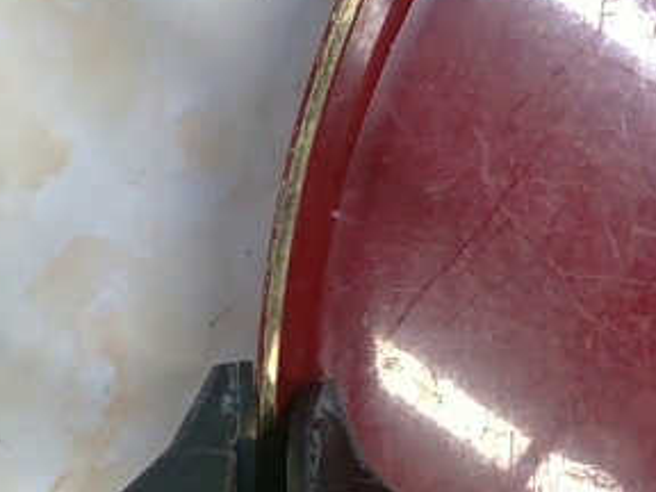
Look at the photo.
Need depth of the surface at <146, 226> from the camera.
approx. 6.0 inches

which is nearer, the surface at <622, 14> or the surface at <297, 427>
the surface at <297, 427>

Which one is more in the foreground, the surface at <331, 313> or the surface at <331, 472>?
the surface at <331, 472>

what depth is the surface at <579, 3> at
approx. 6.0 inches

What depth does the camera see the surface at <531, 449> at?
approx. 6.3 inches

